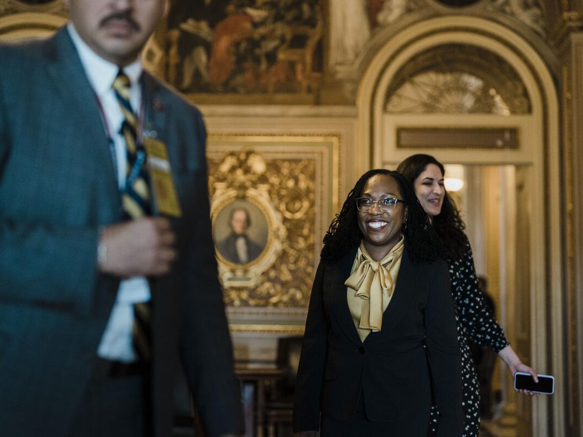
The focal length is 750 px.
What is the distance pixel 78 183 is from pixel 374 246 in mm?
2466

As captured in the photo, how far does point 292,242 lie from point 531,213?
280 cm

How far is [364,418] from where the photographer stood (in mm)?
3348

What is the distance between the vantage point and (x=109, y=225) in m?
1.31

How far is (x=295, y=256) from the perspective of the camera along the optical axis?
8860 millimetres

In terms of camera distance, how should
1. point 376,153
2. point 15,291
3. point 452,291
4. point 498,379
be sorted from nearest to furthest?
1. point 15,291
2. point 452,291
3. point 376,153
4. point 498,379

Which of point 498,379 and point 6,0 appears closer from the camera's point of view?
point 6,0

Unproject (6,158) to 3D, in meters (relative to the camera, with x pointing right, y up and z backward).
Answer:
(-0.50, 0.10, -1.31)

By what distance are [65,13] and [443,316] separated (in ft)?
23.9

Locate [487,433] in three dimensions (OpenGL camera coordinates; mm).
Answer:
(2550, -2803, -9755)

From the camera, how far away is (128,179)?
1.38 m

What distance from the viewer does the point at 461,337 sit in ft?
13.3

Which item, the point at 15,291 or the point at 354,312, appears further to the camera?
the point at 354,312

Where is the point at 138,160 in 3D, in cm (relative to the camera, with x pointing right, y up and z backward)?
(-28, 11, -139)

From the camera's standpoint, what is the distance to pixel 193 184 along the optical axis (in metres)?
1.54

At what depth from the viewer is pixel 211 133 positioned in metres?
9.03

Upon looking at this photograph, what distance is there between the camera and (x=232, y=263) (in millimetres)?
8943

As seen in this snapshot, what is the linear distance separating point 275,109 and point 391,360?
593 centimetres

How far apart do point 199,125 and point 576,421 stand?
7340 millimetres

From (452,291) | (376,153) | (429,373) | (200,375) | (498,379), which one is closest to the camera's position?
(200,375)

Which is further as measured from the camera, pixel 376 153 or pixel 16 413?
pixel 376 153

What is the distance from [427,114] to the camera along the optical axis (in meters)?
8.91

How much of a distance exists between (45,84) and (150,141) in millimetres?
211
